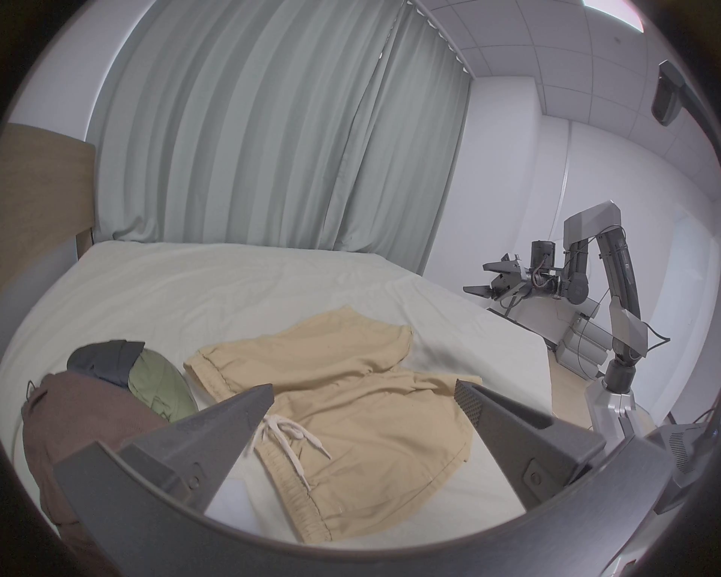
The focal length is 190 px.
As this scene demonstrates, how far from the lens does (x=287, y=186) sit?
1.03 m

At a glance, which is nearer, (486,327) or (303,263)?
(486,327)

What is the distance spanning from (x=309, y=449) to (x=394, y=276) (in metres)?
1.04

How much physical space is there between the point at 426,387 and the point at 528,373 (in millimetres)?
450

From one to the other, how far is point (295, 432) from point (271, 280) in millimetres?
559

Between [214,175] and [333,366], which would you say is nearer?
[333,366]

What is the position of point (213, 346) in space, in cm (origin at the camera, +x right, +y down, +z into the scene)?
(-23.9, 9.4, 26.2)

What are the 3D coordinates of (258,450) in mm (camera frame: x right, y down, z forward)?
(-125, 199, 179)

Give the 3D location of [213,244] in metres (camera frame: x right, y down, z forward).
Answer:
(-0.770, -0.231, 0.858)

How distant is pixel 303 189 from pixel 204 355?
1165 millimetres

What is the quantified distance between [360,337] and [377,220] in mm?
1297

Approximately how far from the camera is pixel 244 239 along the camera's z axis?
1.02m

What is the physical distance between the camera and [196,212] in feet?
2.59

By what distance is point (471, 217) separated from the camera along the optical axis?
1.92 meters

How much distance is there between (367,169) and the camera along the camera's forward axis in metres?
1.30

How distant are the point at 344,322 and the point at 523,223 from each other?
2401mm

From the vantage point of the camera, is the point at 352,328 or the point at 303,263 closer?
the point at 352,328

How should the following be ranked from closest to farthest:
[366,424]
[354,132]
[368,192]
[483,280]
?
[366,424] → [354,132] → [368,192] → [483,280]

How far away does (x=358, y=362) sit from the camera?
1.103 ft

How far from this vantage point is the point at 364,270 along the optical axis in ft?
3.64

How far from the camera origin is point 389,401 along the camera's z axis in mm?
304

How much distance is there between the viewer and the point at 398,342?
0.46 metres

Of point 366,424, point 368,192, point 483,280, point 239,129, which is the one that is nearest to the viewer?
point 366,424
